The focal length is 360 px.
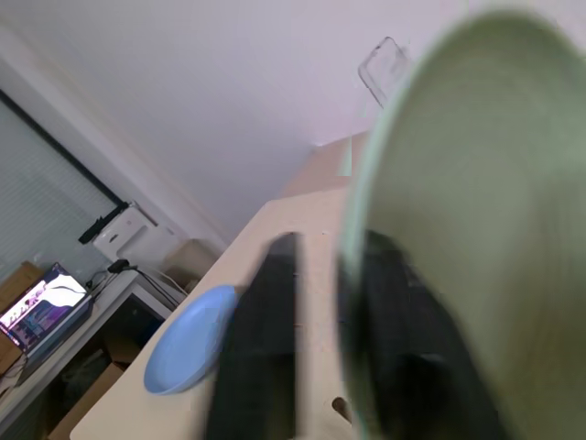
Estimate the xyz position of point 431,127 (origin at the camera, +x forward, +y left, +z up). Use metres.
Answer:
(0.117, -0.046, 0.029)

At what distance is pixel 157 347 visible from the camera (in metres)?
0.604

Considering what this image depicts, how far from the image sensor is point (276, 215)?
75.7cm

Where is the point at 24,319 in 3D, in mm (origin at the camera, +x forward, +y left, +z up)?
(1526, 1130, -433)

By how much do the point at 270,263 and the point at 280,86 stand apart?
31.64 inches

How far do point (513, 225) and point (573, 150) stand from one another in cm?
4.1

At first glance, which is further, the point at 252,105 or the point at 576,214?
the point at 252,105

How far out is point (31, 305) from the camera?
5.058ft

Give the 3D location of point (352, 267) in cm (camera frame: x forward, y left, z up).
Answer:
(7.6, -1.4, -1.0)

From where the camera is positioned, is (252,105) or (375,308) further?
(252,105)

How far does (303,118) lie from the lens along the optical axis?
85.2 centimetres

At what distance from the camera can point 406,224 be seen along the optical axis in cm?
11.4

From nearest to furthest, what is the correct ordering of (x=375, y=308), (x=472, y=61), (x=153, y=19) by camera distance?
(x=375, y=308), (x=472, y=61), (x=153, y=19)

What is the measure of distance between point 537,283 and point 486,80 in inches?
3.46

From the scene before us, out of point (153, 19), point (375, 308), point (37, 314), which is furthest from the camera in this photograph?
point (37, 314)

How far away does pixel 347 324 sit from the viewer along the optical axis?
7.5cm

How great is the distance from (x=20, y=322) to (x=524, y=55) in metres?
1.921

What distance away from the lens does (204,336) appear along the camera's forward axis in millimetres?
559

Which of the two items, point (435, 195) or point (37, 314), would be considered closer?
point (435, 195)

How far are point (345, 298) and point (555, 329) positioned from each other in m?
0.120

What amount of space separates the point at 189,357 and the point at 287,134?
587 millimetres

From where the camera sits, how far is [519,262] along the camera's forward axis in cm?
14.9

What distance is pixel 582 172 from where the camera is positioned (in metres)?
0.151
